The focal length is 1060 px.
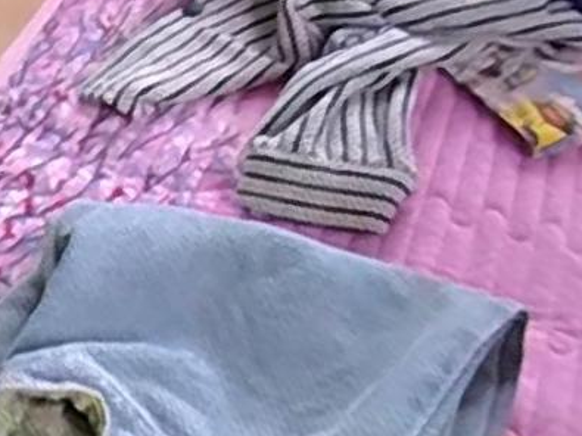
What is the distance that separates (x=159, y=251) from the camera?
483mm

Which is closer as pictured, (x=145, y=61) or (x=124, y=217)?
(x=124, y=217)

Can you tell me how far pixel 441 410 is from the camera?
0.435 m

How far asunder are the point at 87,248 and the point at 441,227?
19.3cm

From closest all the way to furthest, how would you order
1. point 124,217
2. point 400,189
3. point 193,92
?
point 124,217, point 400,189, point 193,92

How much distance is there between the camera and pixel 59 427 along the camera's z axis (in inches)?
16.89

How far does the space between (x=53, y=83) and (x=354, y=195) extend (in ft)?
0.652

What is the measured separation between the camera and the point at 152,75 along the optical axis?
0.611 meters

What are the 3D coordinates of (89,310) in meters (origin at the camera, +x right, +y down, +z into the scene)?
(-0.090, 0.041, 0.465)

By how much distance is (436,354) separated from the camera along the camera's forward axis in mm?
448

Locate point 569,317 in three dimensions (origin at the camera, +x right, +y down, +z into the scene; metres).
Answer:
(0.133, 0.048, 0.535)

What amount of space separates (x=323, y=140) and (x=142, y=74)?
0.121 meters

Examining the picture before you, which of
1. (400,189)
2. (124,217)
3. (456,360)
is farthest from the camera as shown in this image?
(400,189)

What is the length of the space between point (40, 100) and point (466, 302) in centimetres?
28.2

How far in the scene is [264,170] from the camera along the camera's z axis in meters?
0.560

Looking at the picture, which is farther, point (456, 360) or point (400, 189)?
point (400, 189)

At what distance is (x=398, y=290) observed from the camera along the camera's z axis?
49.0cm

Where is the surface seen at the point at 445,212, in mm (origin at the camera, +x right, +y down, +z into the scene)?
(80, -3, 572)

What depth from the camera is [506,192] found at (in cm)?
58.2

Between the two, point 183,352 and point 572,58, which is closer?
point 183,352

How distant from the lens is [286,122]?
0.578 meters

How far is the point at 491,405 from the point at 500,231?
12.0cm

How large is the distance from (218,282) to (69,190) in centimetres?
13.0
